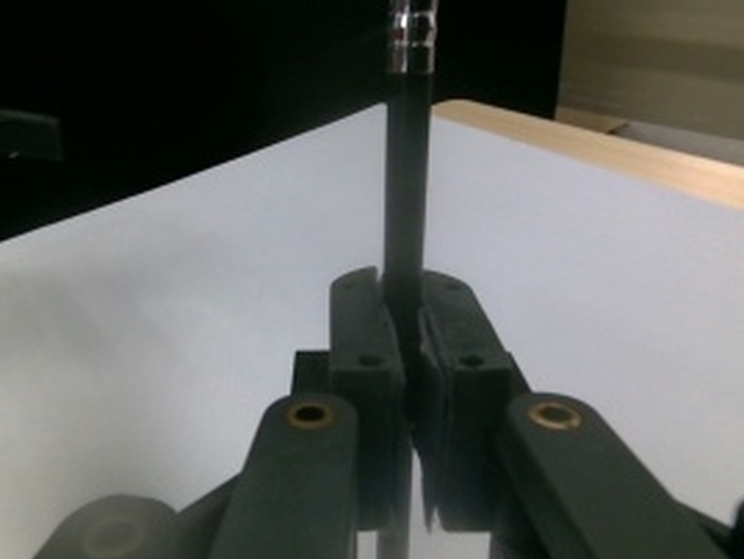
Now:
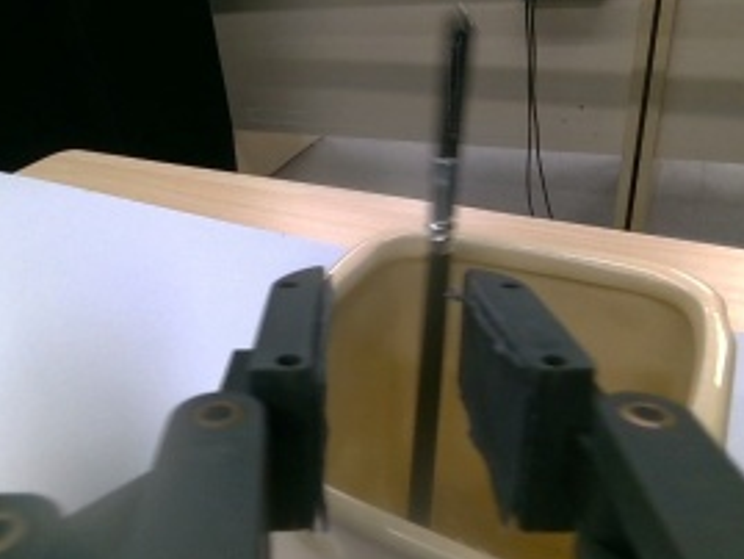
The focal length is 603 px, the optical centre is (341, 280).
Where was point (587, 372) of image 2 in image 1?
on the gripper
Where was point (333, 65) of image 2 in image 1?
[682, 46]
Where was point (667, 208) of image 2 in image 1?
out of view
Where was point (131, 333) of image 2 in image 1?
[609, 277]
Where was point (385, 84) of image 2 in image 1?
out of view
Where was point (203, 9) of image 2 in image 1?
out of view
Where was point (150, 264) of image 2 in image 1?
[606, 217]
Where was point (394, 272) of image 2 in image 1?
moved
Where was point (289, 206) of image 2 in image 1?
[732, 187]
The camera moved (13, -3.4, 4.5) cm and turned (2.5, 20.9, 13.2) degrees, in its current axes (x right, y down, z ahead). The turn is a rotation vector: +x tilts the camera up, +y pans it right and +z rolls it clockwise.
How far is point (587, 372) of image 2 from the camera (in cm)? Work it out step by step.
Match in image 1: it moves with the camera, so can't triangulate
Depth by eye ≈ 7.2 cm
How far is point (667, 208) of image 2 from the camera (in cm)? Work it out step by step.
Match in image 1: out of view, so can't triangulate
Depth by eye ≈ 142.3 cm
